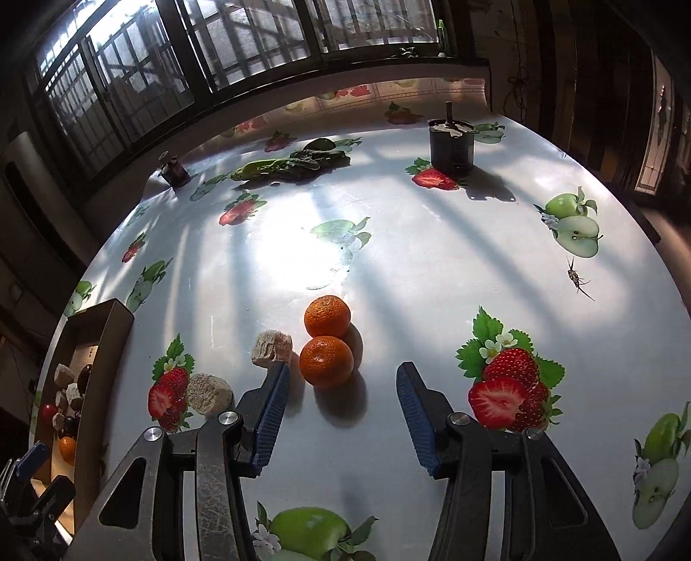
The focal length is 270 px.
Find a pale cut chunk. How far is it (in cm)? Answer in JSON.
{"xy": [271, 348], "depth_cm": 16.3}
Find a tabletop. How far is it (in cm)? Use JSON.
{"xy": [432, 268], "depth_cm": 20.6}
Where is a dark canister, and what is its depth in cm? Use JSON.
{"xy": [451, 144], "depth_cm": 25.5}
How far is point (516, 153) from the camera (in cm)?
28.1
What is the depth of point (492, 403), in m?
0.13
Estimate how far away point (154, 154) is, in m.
1.04
